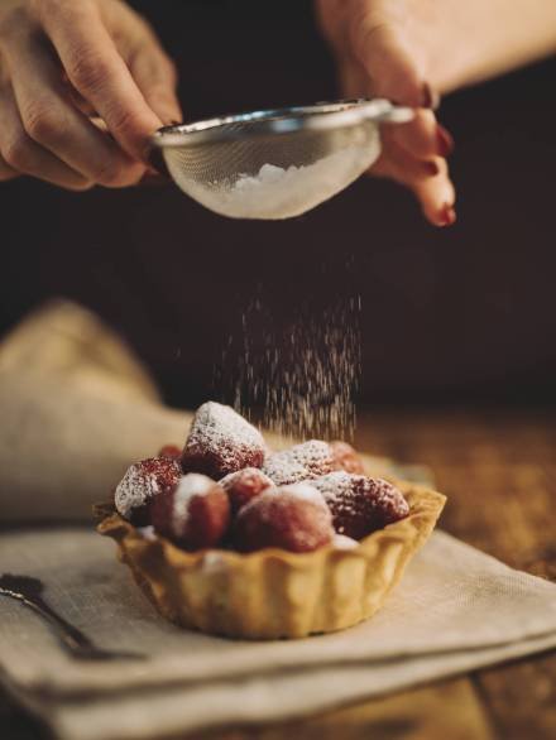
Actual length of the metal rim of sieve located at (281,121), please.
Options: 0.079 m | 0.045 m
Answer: 0.079 m
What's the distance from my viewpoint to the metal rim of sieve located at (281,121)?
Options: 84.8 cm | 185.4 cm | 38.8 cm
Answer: 38.8 cm
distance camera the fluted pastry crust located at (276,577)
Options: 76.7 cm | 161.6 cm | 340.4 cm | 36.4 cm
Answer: 36.4 cm
